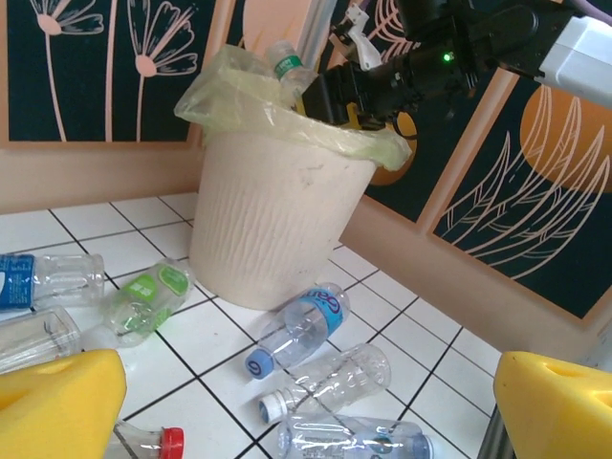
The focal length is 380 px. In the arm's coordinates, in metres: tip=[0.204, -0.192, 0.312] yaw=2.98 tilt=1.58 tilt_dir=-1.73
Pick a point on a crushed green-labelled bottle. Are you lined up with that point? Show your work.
Crushed green-labelled bottle: at (143, 296)
Going straight down, the gripper lands: below the image
Gap right in the image: about -0.120 m
Gap up in the image: about 0.296 m
Image right, in the arm's axes = (cos(yaw), sin(yaw)) = (cos(2.98), sin(2.98)) = (-0.987, 0.161)
Image up, in the arm's axes = (-sin(yaw), cos(yaw)) = (-0.161, -0.987)
Move = gap right * image right + gap up * image up = -0.120 * (-0.987, 0.161) + 0.296 * (-0.161, -0.987) = (0.071, -0.311) m
New position = tip + move = (0.204, -0.192) + (0.071, -0.311) = (0.275, -0.503) m
Length of the move = sqrt(0.071^2 + (-0.311)^2) = 0.319 m
Lined up (within 0.02 m)? 0.319 >= 0.02, so no
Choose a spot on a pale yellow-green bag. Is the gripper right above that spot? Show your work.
Pale yellow-green bag: at (260, 117)
Going straight down, the gripper lands: below the image
Gap right in the image: about -0.054 m
Gap up in the image: about 0.384 m
Image right, in the arm's axes = (cos(yaw), sin(yaw)) = (cos(2.98), sin(2.98)) = (-0.987, 0.161)
Image up, in the arm's axes = (-sin(yaw), cos(yaw)) = (-0.161, -0.987)
Move = gap right * image right + gap up * image up = -0.054 * (-0.987, 0.161) + 0.384 * (-0.161, -0.987) = (-0.009, -0.388) m
New position = tip + move = (0.204, -0.192) + (-0.009, -0.388) = (0.195, -0.580) m
Length of the move = sqrt((-0.009)^2 + (-0.388)^2) = 0.388 m
Lined up (within 0.02 m)? 0.388 >= 0.02, so no
